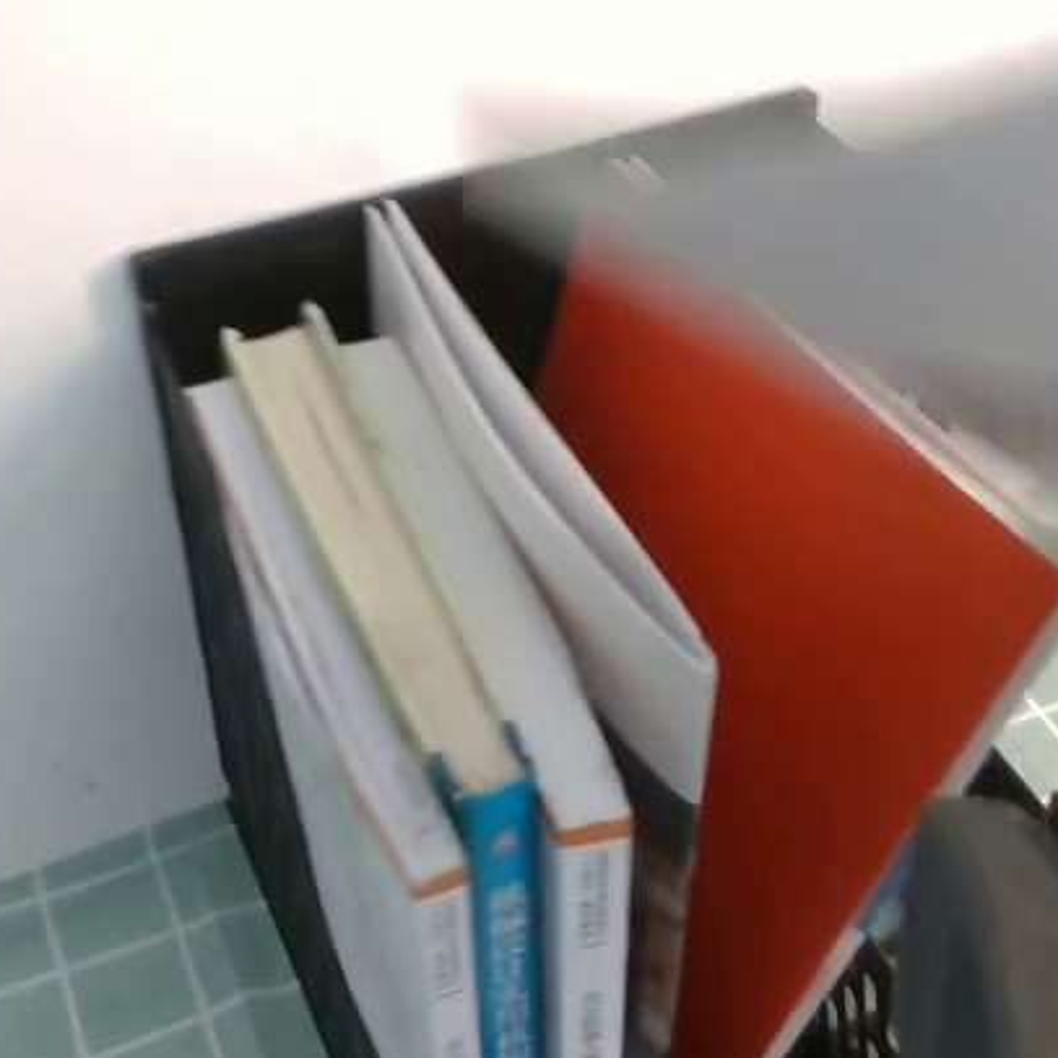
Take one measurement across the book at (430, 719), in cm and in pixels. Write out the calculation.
Real size: about 22.2 cm
Edge pixels: (294, 329), (542, 1039)
Size in the image = sqrt((542 - 294)^2 + (1039 - 329)^2) = 752 px
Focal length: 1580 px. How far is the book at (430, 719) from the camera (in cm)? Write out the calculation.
Distance = focal length * real size / size in the image = 1580 * 22.2 / 752 = 46.6 cm
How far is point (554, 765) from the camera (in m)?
0.37
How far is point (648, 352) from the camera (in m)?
0.54
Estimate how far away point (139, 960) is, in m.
0.66
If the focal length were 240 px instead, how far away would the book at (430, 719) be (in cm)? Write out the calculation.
Distance = focal length * real size / size in the image = 240 * 22.2 / 752 = 7.1 cm
